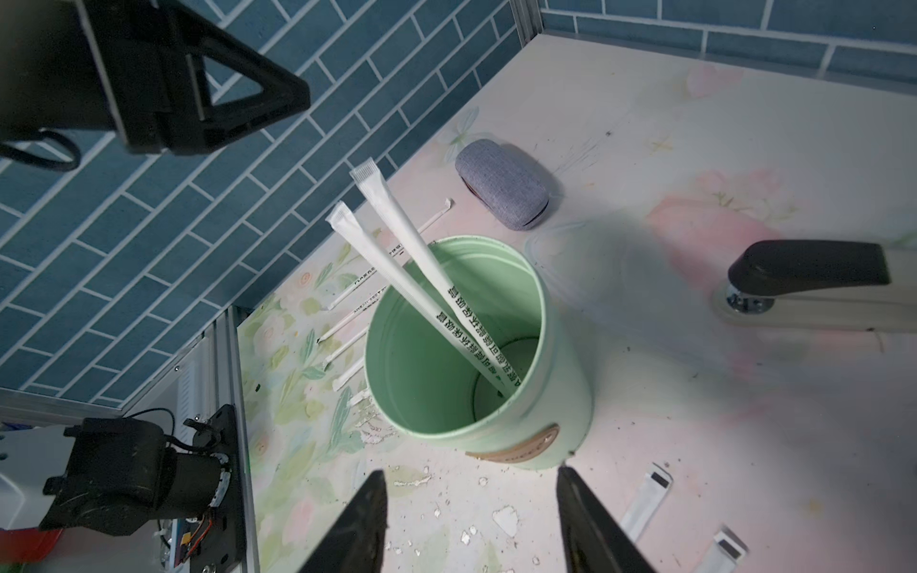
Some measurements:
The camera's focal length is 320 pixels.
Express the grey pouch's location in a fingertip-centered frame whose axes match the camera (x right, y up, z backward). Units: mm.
48, 173, -277
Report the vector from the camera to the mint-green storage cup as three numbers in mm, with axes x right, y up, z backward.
48, -47, -167
